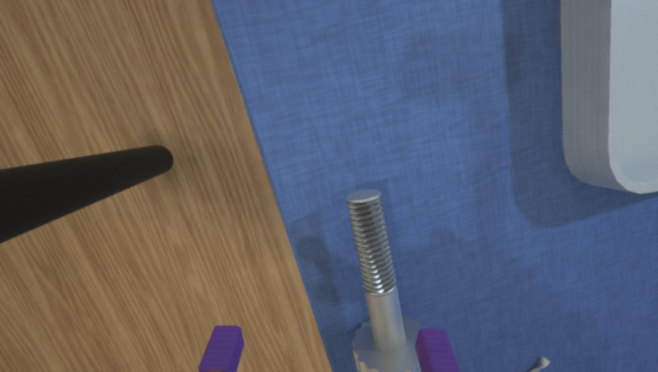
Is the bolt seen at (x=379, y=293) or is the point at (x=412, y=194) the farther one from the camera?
The point at (x=412, y=194).
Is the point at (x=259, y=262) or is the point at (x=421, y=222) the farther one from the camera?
The point at (x=259, y=262).
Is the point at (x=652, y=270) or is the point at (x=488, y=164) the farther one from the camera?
The point at (x=652, y=270).
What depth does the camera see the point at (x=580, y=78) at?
About 18.2 centimetres.
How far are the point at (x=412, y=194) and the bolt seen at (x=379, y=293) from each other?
About 6.7 centimetres.
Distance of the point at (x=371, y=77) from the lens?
About 16.9 centimetres.
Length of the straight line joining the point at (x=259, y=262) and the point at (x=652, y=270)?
About 95.5 centimetres.
